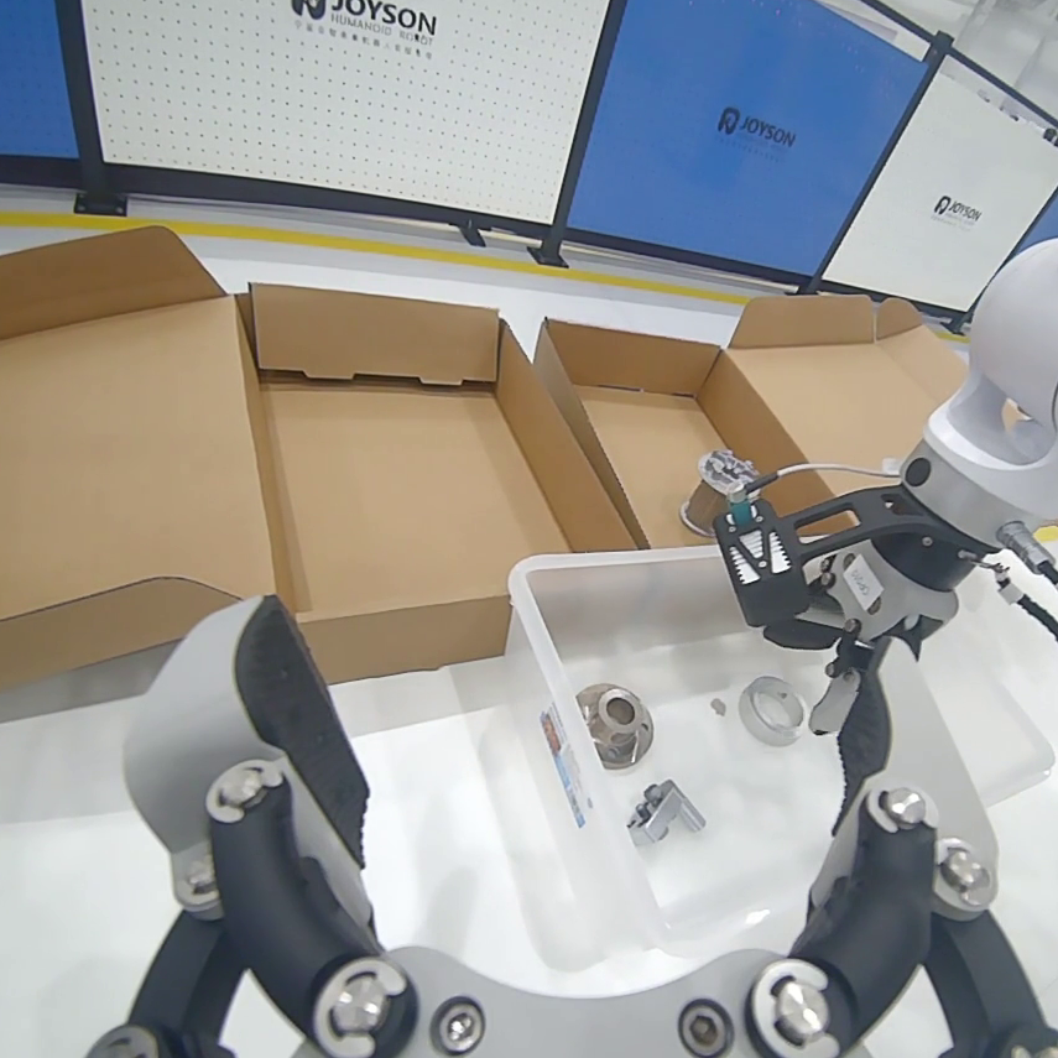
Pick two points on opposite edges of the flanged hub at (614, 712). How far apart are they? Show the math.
Real size ≈ 5.3 cm
Edge pixels: (603, 684), (636, 763)
Size in the image = √((636 − 603)² + (763 − 684)²) = 86 px
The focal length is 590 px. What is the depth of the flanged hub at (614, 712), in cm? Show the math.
Distance from the camera = focal length × real size / size in the image = 590 × 5.3 / 86 = 36.4 cm
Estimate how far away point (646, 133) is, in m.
1.767
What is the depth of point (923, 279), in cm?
254.1
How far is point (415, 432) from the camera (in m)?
0.504
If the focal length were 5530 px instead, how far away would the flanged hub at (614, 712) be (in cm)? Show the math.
Distance from the camera = focal length × real size / size in the image = 5530 × 5.3 / 86 = 340.8 cm
